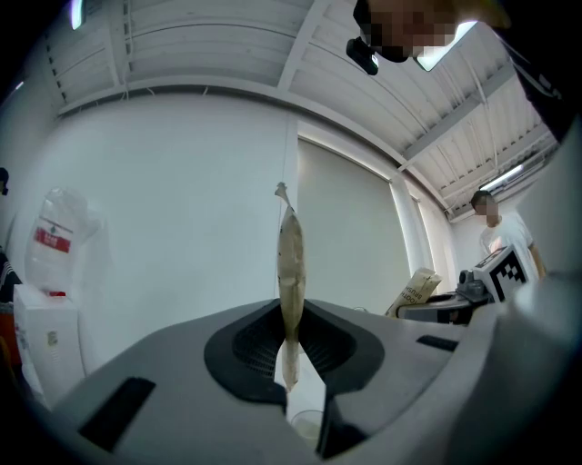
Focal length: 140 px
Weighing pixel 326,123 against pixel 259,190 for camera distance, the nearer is pixel 259,190.
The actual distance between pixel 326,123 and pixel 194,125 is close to 1.37 m.
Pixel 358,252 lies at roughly 1.07 m from the camera.
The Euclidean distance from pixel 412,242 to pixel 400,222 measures 0.31 m.
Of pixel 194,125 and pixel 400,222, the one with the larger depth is pixel 400,222.
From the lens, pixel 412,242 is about 1.40 m away.
